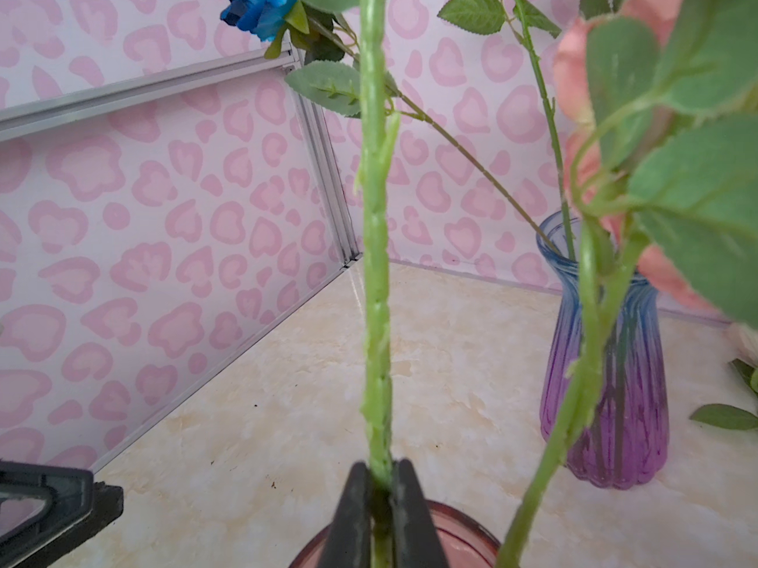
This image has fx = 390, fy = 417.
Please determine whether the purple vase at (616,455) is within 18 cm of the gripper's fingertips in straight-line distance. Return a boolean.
false

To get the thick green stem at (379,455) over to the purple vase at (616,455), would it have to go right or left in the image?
right

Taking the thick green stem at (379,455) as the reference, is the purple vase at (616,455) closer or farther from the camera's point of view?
farther

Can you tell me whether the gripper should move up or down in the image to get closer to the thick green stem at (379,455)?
up

